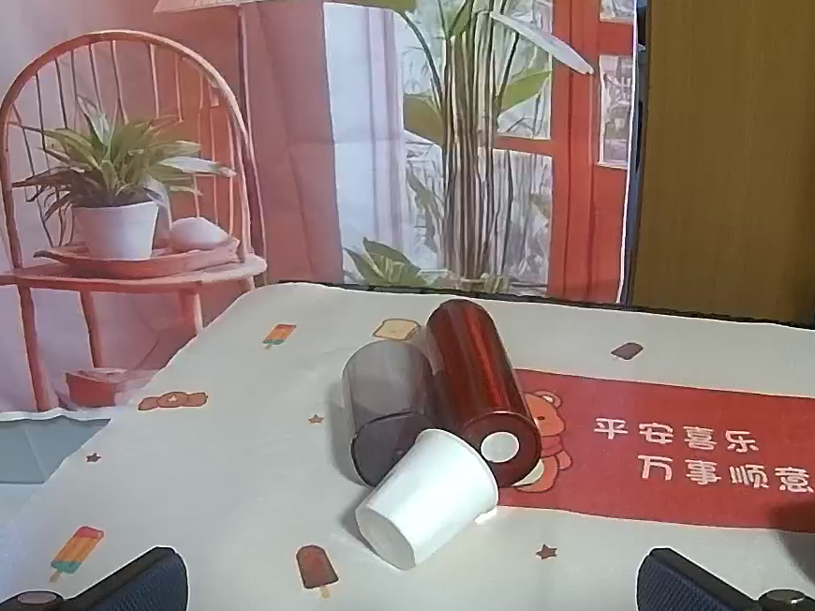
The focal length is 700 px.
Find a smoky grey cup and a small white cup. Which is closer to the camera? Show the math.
Smoky grey cup: pixel (390, 410), depth ≈ 45.0 cm
Small white cup: pixel (427, 509), depth ≈ 39.2 cm
Comparison: 39.2 < 45.0
Answer: small white cup
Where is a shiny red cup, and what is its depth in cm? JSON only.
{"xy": [481, 392], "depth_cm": 47.4}
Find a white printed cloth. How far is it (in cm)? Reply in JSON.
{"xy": [235, 485], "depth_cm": 47.6}
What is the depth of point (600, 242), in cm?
89.2
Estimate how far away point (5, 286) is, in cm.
96.7
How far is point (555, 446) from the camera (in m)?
0.506
